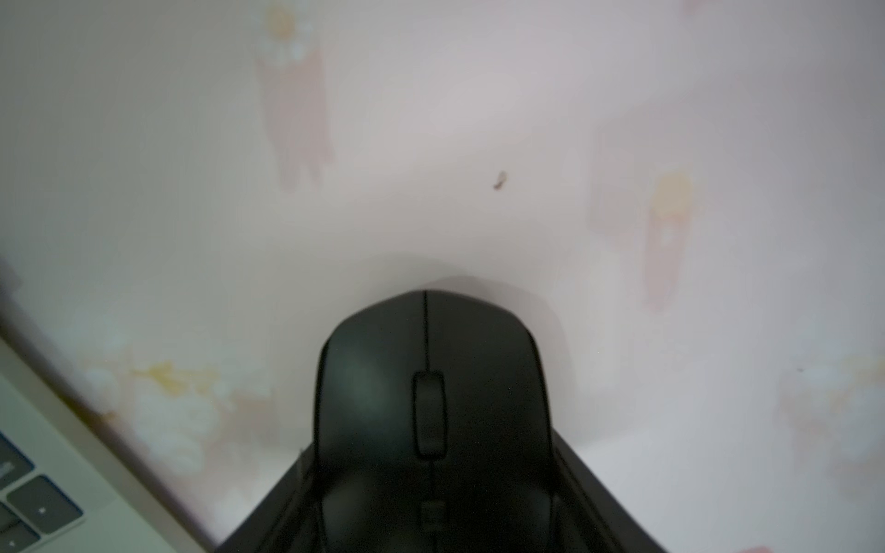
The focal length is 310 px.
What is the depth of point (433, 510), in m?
0.066
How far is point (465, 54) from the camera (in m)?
0.067
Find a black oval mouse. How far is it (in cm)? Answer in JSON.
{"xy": [459, 477], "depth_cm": 6.8}
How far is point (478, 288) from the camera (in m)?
0.079
